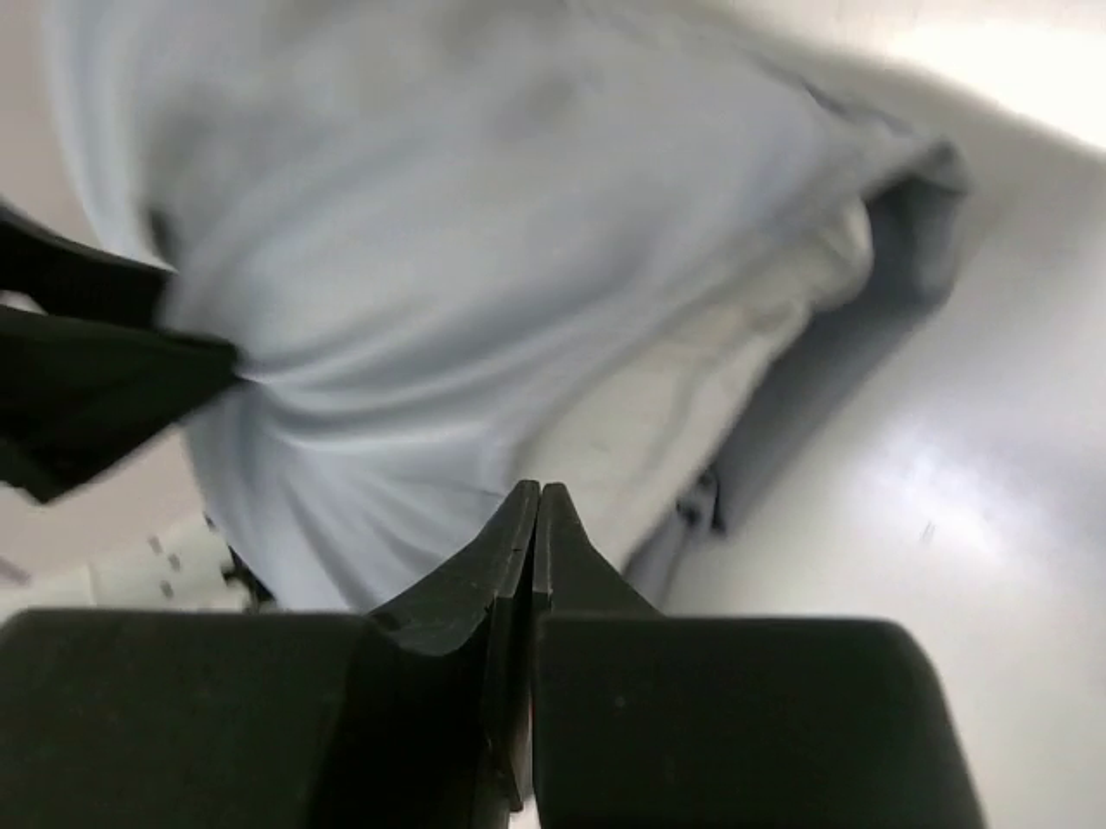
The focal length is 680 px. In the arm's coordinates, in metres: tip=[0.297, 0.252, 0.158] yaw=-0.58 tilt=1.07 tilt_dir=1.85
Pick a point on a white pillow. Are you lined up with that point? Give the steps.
White pillow: at (640, 436)
Going straight down, the gripper lands at: (887, 405)
Gap right in the image ~ -0.049 m
Gap up in the image ~ -0.012 m
Image right, in the arm's axes = (cos(yaw), sin(yaw)) = (cos(-0.58), sin(-0.58)) = (0.836, -0.548)
Image up, in the arm's axes = (-sin(yaw), cos(yaw)) = (0.548, 0.836)
Move = gap right * image right + gap up * image up = -0.049 * (0.836, -0.548) + (-0.012) * (0.548, 0.836) = (-0.048, 0.017) m
Target = tip + move = (0.297, 0.252) + (-0.048, 0.017) = (0.249, 0.269) m
Length of the move = sqrt((-0.048)**2 + 0.017**2) = 0.051 m
Lined up (within 0.02 m)? 0.051 >= 0.02, so no
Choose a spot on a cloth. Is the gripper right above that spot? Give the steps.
Cloth: at (439, 208)
Going straight down, the gripper lands at: (887, 405)
Gap right in the image ~ -0.128 m
Gap up in the image ~ 0.063 m
Image right, in the arm's axes = (cos(yaw), sin(yaw)) = (cos(-0.58), sin(-0.58)) = (0.836, -0.548)
Image up, in the arm's axes = (-sin(yaw), cos(yaw)) = (0.548, 0.836)
Move = gap right * image right + gap up * image up = -0.128 * (0.836, -0.548) + 0.063 * (0.548, 0.836) = (-0.072, 0.123) m
Target = tip + move = (0.297, 0.252) + (-0.072, 0.123) = (0.225, 0.375) m
Length of the move = sqrt((-0.072)**2 + 0.123**2) = 0.143 m
Lined up (within 0.02 m)? 0.143 >= 0.02, so no
